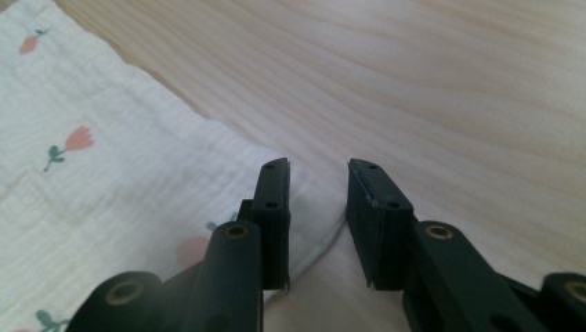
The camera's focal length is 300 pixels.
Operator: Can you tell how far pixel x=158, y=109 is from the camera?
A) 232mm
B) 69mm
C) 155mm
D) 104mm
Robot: C)
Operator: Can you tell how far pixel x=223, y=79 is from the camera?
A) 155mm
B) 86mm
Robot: A)
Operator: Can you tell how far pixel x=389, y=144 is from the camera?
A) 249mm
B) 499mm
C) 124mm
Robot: C)
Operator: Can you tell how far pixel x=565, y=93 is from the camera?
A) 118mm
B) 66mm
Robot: A)
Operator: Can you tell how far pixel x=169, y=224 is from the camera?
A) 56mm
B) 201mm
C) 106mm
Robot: C)
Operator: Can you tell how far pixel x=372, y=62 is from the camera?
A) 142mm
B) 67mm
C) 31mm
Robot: A)
